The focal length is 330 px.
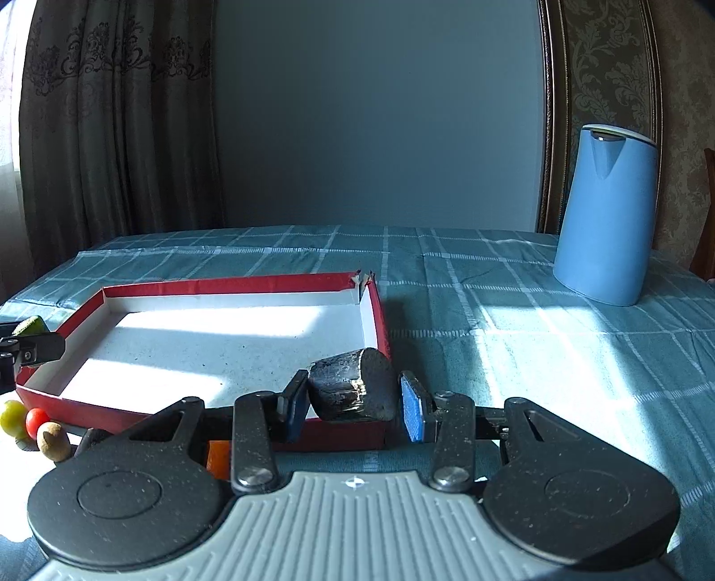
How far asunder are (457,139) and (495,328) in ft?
2.756

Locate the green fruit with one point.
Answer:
[29,326]

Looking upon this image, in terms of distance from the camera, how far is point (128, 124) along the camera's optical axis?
2.626 ft

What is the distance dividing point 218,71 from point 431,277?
130.3 cm

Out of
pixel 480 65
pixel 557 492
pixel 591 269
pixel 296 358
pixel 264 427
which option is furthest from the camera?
pixel 480 65

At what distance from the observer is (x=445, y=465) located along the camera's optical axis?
60 mm

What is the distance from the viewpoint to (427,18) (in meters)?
0.781

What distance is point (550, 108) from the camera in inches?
27.38

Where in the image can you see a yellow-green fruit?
(12, 418)

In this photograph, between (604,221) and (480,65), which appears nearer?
(604,221)

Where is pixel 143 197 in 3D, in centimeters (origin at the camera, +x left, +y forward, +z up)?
(70.1, 92.4, 33.6)

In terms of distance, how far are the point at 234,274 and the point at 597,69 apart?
41.84 inches

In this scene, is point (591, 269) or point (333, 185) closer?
point (591, 269)

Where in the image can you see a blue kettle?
[605, 215]

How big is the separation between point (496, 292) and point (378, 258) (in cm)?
17.2

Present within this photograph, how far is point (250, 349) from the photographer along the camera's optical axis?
0.922 feet

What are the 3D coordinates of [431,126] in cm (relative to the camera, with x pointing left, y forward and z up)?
(-24.8, 94.4, 54.3)

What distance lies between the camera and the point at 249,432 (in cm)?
7.3

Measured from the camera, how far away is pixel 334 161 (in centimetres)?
111.0

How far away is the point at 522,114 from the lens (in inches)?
31.79
